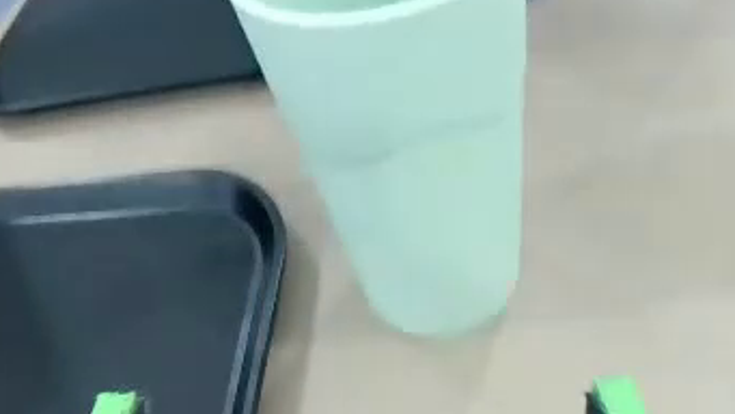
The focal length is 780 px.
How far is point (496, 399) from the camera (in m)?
0.28
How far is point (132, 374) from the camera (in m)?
0.31
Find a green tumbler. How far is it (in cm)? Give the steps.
Pixel: (401, 134)
Edges: (274, 99), (524, 99)
Size in pixels = 524 − 274 = 250 px
True size ≈ 7.5 cm
Depth = focal length × true size / size in pixels = 780 × 7.5 / 250 = 23.4 cm
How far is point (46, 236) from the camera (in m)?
0.38
